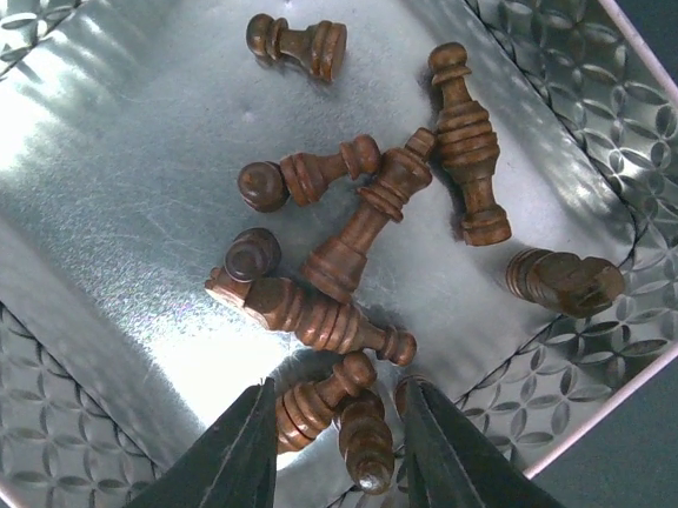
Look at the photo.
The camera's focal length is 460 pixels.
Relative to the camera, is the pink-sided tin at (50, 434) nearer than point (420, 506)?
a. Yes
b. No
b

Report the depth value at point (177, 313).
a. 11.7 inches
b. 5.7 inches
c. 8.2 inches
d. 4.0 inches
b

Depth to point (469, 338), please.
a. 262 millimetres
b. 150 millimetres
b

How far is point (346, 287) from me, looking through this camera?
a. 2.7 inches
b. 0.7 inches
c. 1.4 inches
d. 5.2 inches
d

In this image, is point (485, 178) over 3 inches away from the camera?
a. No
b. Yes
b

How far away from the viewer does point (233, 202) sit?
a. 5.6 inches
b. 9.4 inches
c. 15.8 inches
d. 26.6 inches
a

